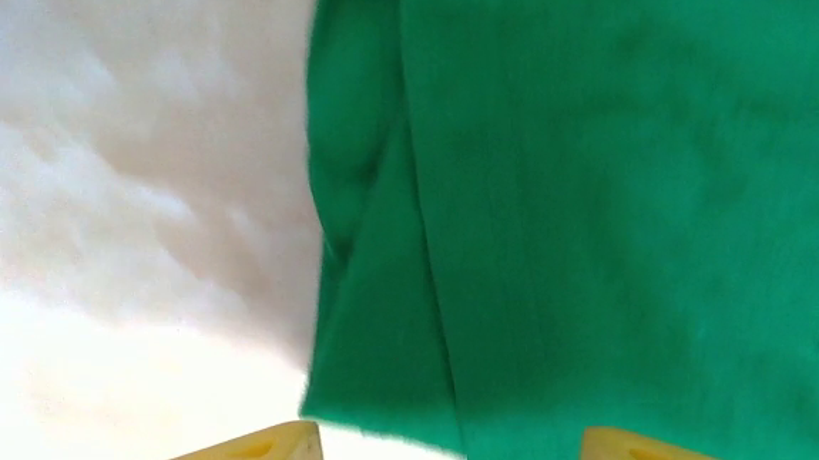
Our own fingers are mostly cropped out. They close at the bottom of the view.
[request] Relative to the gripper, is the green cloth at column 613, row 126 on the left? (yes/no)
[reply] no
[request] How deep is the green cloth relative to the fingertips, in the gripper's pointing direction? Measure in metres. Reply in plain English.
[reply] The approach depth from the fingertips to the green cloth is about 0.055 meters.
